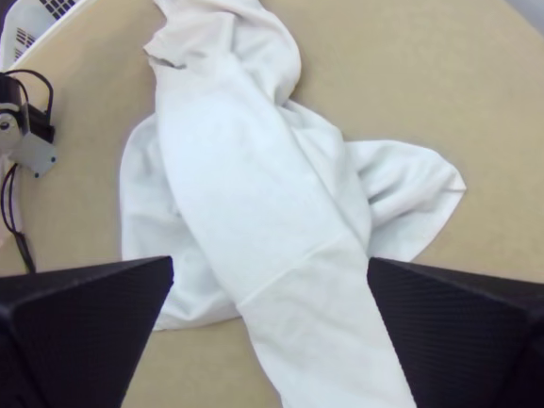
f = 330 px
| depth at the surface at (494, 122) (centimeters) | 27.8 |
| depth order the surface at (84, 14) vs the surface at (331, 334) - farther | surface at (84, 14) |
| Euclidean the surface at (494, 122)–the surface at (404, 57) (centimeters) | 12.3 |
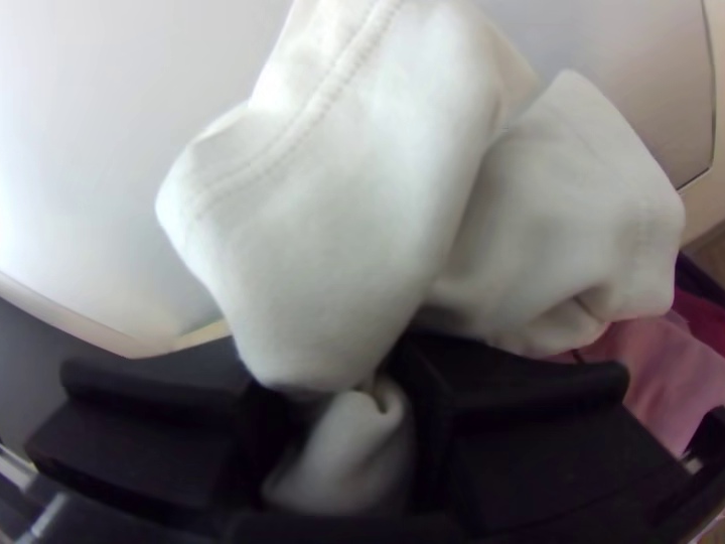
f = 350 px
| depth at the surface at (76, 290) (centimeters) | 83.8 |
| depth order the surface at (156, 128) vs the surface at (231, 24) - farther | surface at (156, 128) |
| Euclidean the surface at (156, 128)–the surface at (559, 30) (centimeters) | 51.8 |
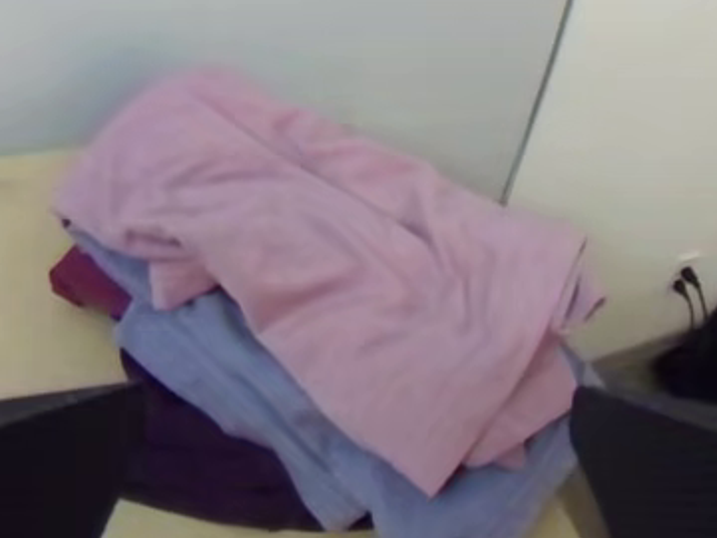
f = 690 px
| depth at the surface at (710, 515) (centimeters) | 6.8 |
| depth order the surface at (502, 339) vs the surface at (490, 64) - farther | surface at (490, 64) |
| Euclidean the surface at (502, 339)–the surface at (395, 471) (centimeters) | 7.8 |
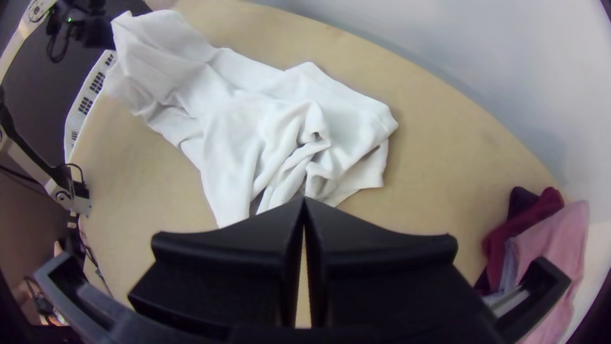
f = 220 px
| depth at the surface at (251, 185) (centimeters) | 21.7 |
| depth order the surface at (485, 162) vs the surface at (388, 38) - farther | surface at (388, 38) |
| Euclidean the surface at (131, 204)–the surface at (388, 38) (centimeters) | 57.6 |
